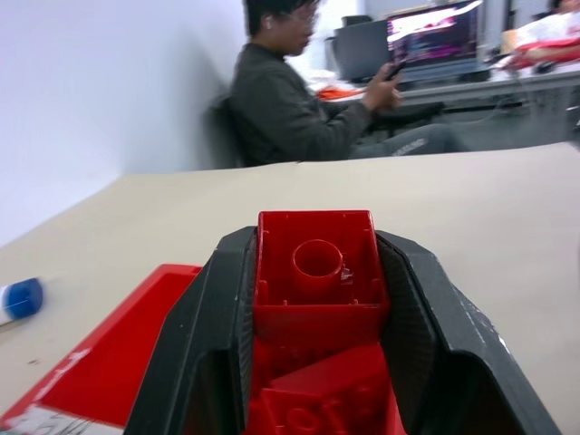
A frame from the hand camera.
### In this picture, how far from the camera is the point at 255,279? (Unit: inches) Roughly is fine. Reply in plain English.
The estimated depth of the point at 255,279 from the camera is 3 in.

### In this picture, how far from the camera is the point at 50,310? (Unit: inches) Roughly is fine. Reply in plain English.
The estimated depth of the point at 50,310 from the camera is 15 in.

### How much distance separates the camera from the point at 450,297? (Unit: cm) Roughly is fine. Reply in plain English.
The range from the camera to the point at 450,297 is 7 cm.

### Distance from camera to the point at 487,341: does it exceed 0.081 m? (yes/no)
no

